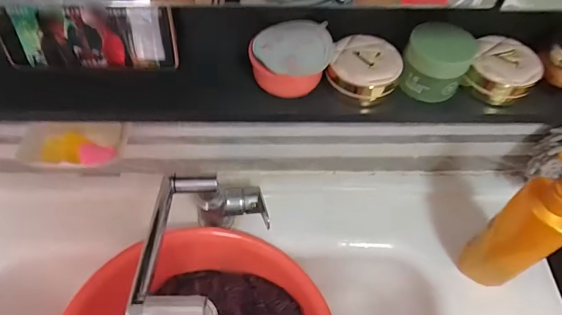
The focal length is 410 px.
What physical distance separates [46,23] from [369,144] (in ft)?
1.49

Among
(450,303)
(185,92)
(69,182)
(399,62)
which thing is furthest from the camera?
(69,182)

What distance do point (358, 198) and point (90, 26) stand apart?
572 millimetres

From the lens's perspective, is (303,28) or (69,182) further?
(69,182)

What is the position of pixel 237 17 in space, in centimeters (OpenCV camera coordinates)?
(-4.5, -14.3, 42.0)

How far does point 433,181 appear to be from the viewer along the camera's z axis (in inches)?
27.22

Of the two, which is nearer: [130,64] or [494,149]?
[130,64]

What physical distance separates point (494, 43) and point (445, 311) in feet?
1.24

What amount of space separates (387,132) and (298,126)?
0.14 meters

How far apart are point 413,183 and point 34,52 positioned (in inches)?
24.18

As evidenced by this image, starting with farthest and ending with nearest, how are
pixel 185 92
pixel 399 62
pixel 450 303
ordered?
pixel 450 303 > pixel 185 92 > pixel 399 62

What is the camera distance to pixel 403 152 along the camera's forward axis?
2.112ft

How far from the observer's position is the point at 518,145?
2.045 ft

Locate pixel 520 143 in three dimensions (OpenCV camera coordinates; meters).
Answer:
(0.362, -0.021, 0.621)

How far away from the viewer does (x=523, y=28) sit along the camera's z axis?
1.385 feet

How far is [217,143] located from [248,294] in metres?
0.23

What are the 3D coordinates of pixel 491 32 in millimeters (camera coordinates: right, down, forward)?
(216, -129, 422)

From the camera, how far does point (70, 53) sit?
41.4 centimetres

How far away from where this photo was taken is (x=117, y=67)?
429 mm

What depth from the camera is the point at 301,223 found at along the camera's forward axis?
85.1 cm

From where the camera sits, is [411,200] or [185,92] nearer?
[185,92]

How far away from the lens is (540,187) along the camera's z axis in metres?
0.46

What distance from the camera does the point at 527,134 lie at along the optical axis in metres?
0.60
